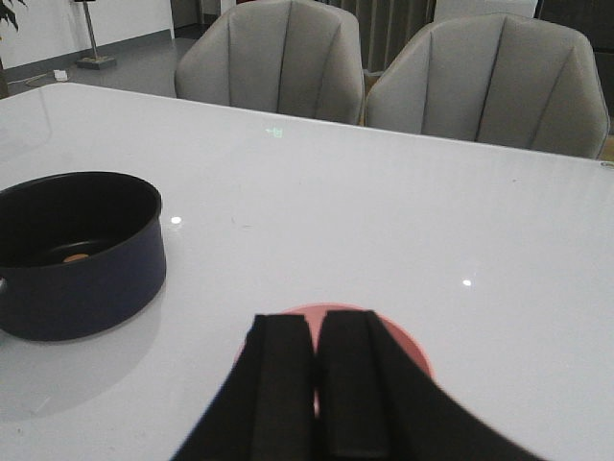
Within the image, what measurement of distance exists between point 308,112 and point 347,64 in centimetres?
16.7

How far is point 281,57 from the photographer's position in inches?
47.64

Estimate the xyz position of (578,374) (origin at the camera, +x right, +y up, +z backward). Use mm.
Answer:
(227, -128, -396)

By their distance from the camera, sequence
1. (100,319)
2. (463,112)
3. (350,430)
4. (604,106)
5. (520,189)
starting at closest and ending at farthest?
1. (350,430)
2. (100,319)
3. (520,189)
4. (604,106)
5. (463,112)

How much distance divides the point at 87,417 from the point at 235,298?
0.530 feet

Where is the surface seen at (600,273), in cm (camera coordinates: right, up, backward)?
(32.0, -5.8, -51.5)

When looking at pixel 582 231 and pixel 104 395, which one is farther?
pixel 582 231

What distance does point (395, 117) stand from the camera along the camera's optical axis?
3.507 ft

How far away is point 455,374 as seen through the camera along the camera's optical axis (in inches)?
15.45

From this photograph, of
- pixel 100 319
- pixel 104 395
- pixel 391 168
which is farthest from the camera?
pixel 391 168

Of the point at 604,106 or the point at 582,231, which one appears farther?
the point at 604,106

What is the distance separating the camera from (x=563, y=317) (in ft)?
1.489

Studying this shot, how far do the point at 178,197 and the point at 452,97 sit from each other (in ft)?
2.326

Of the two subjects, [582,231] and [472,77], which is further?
[472,77]

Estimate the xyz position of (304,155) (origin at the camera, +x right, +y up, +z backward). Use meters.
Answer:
(0.000, 0.105, -0.770)

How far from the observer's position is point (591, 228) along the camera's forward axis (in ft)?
1.948

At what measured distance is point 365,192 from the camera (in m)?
0.662

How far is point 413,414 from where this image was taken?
7.4cm

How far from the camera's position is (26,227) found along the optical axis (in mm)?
481

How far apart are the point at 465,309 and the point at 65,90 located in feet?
3.165

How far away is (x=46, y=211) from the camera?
0.493 meters

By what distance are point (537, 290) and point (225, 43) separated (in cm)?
97.8

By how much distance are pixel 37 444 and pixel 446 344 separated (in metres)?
0.327
